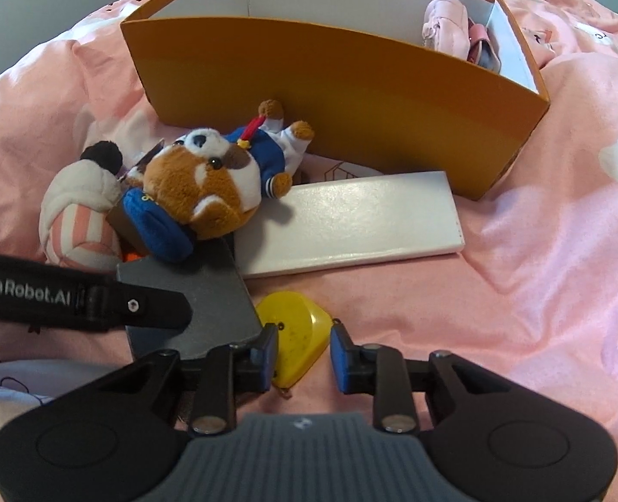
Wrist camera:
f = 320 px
How far away from the viewer does the blue sailor outfit at (269, 153) sit in centimetres?

About 20.1 centimetres

Need the farther of the point at (204, 200) and the point at (489, 175) from the camera.

The point at (489, 175)

distance from camera to the pink bedspread at (547, 266) in centimetres?

About 19.3 centimetres

Where along the depth axis is the point at (227, 216), counting from the camera in centimetres?

About 16.6 centimetres

